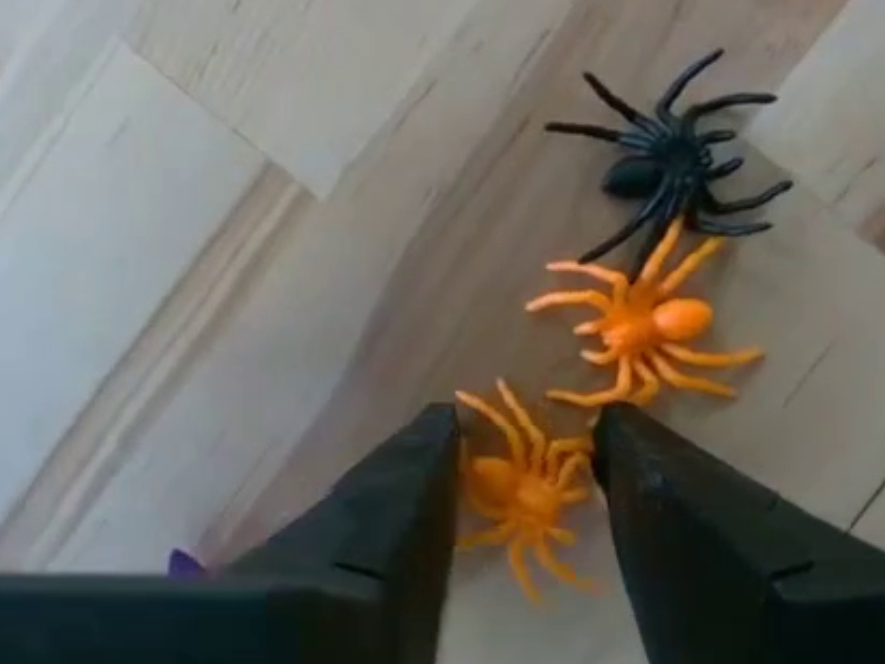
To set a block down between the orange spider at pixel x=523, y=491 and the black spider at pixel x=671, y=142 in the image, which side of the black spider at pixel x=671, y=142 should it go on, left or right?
left

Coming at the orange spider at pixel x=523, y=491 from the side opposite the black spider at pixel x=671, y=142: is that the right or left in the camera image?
left

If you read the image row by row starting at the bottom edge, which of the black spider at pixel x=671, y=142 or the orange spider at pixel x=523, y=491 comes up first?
the orange spider

